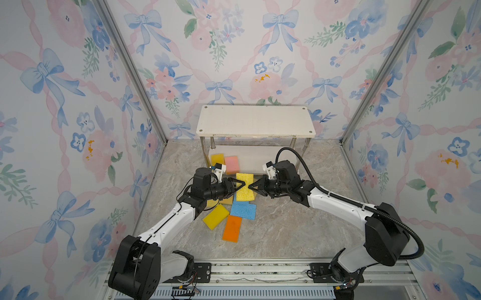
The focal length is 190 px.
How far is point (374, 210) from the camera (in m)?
0.468
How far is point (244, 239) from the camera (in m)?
0.842
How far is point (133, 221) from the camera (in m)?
0.937
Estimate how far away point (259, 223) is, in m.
0.887
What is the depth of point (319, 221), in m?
0.897
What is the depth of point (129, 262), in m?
0.451
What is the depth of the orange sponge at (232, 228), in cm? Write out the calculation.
True size ~ 11.9 cm
Opposite edges: (230, 242), (235, 215)
Apparent size = sqrt((235 - 230)**2 + (242 - 215)**2) = 27 px
Distance from the camera = focal length * true size / apparent size = 190 * 11.9 / 27 = 83.7 cm
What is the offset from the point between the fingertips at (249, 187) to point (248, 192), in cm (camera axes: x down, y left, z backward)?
1.9, 0.4, 1.6
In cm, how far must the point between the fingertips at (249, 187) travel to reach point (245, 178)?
4.0
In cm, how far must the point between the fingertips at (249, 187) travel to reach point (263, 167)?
10.3
